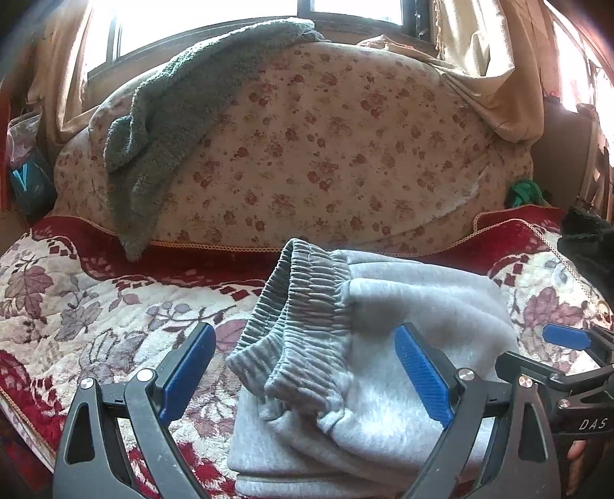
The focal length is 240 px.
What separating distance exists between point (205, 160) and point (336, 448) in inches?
20.88

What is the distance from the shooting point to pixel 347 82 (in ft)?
1.372

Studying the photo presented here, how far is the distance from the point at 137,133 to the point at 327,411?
0.584 metres

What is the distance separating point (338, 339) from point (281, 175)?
1.254ft

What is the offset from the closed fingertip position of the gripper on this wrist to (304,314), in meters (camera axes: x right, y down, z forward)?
(-0.001, 0.004, 0.025)

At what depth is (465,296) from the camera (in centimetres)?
16.6

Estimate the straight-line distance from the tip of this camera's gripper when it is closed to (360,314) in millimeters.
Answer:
45

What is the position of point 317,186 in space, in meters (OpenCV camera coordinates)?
(0.023, -0.143, 0.458)

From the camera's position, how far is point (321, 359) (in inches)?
5.20

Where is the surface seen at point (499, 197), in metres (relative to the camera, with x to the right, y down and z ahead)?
(0.537, -0.167, 0.471)

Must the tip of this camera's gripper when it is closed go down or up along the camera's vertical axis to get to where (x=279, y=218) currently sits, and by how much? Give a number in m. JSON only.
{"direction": "up", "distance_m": 0.110}

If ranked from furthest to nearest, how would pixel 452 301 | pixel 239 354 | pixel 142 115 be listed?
pixel 142 115 → pixel 452 301 → pixel 239 354

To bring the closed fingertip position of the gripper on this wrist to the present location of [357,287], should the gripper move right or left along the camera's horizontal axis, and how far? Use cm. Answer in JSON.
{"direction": "right", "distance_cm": 3.5}

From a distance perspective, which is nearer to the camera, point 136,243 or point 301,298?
point 301,298

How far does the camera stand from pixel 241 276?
42.3 cm

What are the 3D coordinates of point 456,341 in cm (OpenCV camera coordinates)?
(10.8, 6.0, 13.6)

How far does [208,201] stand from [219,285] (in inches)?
7.15

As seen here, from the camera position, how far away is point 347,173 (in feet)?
1.517

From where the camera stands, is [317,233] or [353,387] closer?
[353,387]

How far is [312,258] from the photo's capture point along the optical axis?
174mm

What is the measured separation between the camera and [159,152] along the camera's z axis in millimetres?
400

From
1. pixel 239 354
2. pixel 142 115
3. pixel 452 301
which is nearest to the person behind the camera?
pixel 239 354

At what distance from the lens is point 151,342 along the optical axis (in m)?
0.252

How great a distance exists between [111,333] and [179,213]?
0.289 m

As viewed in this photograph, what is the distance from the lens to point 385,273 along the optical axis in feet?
0.606

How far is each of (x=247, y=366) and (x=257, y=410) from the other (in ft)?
0.150

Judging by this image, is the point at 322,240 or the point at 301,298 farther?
the point at 322,240
